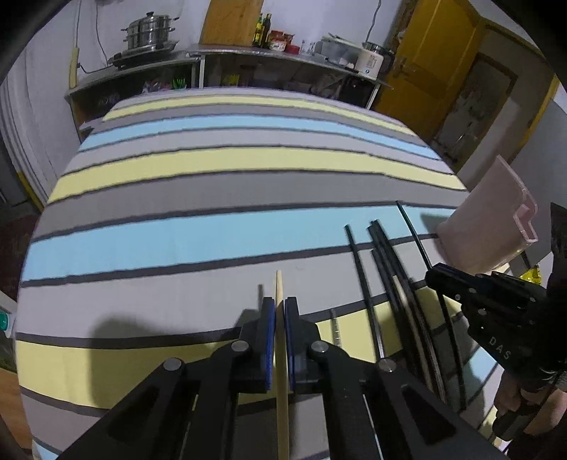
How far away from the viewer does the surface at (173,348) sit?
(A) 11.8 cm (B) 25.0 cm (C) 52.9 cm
A

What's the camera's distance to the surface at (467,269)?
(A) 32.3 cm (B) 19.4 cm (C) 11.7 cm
B

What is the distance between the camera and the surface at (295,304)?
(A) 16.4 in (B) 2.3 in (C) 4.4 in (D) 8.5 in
C

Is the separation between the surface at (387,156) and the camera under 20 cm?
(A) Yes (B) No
B

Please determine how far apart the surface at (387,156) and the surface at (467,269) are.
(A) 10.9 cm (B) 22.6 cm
B

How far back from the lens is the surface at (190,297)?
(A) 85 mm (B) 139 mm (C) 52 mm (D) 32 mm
B

